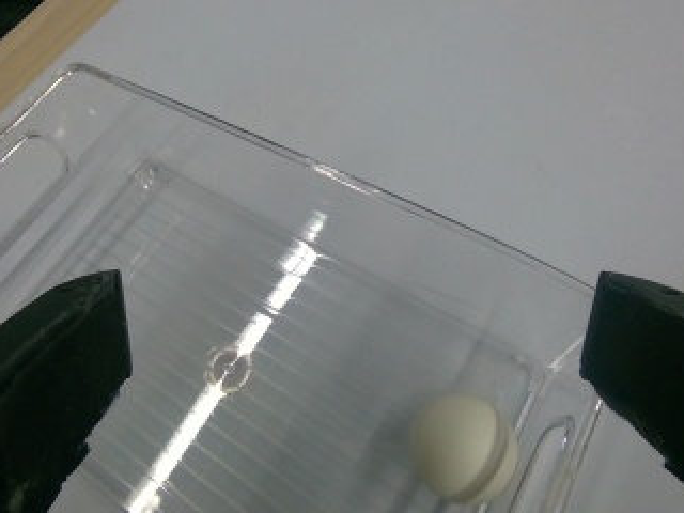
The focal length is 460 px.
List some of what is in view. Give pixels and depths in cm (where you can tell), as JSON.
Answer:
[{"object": "clear tray", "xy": [417, 214]}, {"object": "small off-white ball", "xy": [462, 445], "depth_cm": 17.0}]

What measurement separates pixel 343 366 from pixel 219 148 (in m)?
0.154

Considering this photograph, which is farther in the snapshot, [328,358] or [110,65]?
[110,65]

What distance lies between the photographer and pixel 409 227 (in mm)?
250

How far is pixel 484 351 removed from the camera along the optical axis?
0.724 ft

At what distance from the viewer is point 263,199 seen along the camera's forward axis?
26.3 cm

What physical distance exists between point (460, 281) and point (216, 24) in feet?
0.835

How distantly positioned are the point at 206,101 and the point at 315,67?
75mm

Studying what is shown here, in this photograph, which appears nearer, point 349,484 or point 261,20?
point 349,484

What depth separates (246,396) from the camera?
0.713ft

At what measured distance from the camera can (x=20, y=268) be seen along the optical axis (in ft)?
0.838

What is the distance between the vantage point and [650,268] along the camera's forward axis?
0.233m

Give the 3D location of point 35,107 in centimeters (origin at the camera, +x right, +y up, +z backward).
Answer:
(-21.6, 10.5, -31.0)

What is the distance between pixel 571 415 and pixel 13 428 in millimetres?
213

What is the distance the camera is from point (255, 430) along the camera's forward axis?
0.692 feet

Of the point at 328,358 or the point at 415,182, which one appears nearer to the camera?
the point at 328,358

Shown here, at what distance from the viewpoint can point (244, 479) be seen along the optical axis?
0.203 metres

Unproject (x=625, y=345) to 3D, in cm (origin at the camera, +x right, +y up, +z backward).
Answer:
(4.9, -1.5, -8.2)
